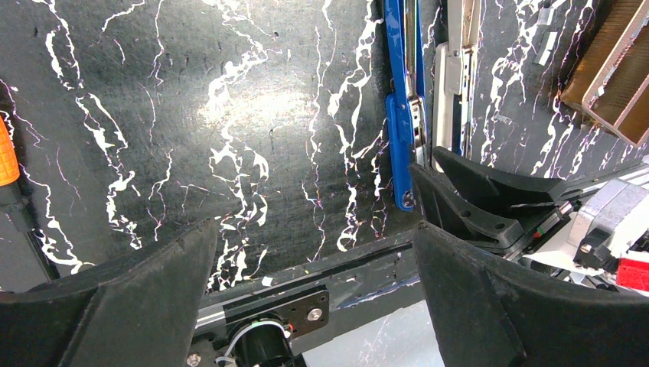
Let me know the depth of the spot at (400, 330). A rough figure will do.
56 centimeters.
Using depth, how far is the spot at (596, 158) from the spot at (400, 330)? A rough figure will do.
47 centimeters.
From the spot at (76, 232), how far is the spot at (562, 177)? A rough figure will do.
69 centimeters.
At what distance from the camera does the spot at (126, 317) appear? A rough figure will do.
8 centimeters.
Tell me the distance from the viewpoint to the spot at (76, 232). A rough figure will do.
26 centimeters.
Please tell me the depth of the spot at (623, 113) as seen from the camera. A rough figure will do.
46 centimeters.
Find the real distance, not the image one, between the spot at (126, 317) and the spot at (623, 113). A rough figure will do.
63 centimeters.
